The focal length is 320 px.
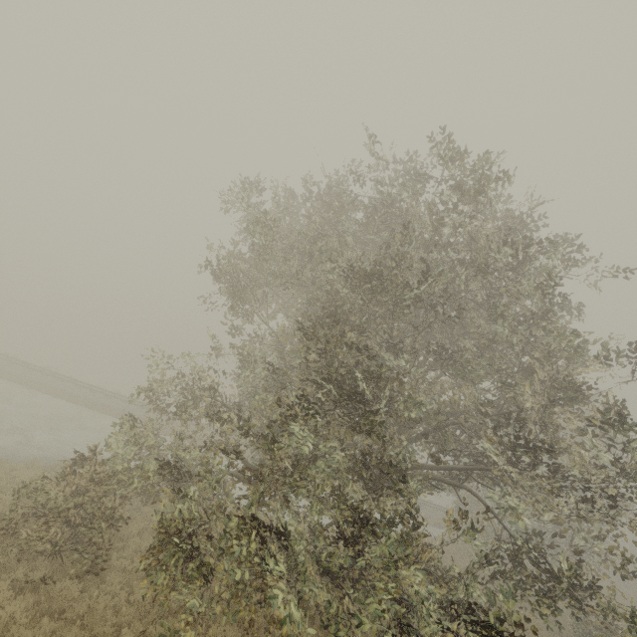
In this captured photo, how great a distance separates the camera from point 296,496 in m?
8.41

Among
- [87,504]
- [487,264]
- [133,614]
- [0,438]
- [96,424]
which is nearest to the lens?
[487,264]

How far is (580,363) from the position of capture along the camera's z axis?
324 inches

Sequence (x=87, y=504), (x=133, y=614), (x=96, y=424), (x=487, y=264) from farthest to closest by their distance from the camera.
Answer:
(x=96, y=424) → (x=87, y=504) → (x=133, y=614) → (x=487, y=264)

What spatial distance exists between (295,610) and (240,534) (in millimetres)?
1726

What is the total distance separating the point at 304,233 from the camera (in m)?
9.40

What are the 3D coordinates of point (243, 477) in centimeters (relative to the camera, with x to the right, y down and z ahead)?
(-199, 421, 844)

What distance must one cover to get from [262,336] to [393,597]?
8.12m

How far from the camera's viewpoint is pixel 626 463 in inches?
265

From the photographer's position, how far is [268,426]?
722 cm

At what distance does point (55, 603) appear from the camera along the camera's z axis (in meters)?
7.97

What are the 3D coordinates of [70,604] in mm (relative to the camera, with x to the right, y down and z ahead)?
(-6347, 7314, 8141)

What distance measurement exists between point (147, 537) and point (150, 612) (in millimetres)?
3688

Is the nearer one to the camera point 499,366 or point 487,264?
point 487,264

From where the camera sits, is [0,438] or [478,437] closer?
[478,437]

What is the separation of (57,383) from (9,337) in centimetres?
3031

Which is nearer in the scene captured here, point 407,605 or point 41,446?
point 407,605

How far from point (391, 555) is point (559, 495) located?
4349 millimetres

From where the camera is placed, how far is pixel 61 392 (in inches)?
1030

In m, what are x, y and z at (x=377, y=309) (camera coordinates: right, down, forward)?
(1.59, -0.25, 8.55)

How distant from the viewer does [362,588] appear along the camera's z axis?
12398 mm
